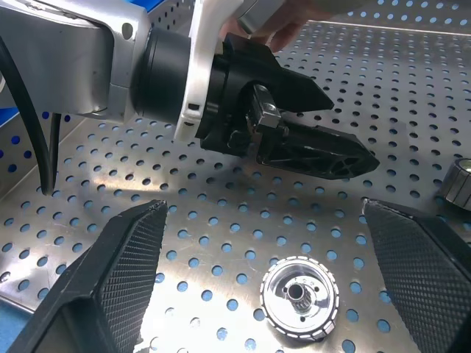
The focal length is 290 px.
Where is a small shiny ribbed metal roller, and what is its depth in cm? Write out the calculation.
Location: (455, 189)
Opposite edges: (454, 160), (454, 204)
Span in the image = 204 − 160 = 44 px
Physical span ≈ 2.8 cm
Distance from the camera = focal length × physical span ÷ span in the image = 290 × 2.8 ÷ 44 = 18.5 cm
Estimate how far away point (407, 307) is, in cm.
7.7
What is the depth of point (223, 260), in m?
0.173
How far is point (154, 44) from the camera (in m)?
0.144
